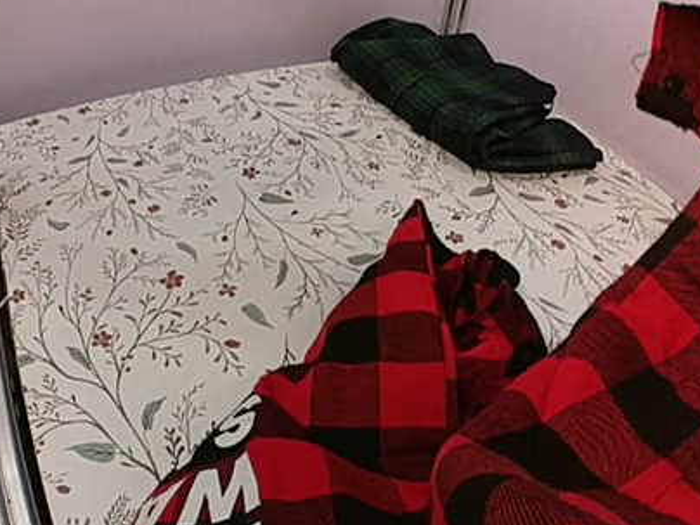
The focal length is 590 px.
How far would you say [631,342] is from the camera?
24.6 centimetres

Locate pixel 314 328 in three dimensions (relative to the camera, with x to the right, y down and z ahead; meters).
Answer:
(-0.026, 0.048, 0.430)

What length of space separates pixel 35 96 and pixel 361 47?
0.423m

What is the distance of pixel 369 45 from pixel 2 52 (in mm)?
460

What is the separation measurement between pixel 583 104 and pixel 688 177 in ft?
0.621

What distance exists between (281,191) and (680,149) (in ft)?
1.591

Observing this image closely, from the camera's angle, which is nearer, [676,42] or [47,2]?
[676,42]

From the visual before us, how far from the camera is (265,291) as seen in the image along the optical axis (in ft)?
1.484

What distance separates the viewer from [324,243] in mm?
505

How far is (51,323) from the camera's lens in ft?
1.319

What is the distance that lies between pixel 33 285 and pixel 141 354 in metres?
0.124

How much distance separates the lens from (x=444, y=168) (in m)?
0.619

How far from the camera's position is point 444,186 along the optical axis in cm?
59.4

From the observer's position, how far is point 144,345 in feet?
1.308

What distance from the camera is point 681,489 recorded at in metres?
0.203

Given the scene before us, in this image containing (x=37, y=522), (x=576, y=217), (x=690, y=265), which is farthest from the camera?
(x=576, y=217)

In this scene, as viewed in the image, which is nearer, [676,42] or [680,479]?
[680,479]

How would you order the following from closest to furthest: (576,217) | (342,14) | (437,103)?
(576,217), (437,103), (342,14)

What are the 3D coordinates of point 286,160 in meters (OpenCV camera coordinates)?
(-0.064, -0.105, 0.597)

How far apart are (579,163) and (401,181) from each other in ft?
0.726

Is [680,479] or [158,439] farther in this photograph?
[158,439]

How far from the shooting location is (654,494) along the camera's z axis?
0.654 ft

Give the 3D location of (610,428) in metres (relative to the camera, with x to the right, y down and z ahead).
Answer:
(0.106, 0.066, 0.216)
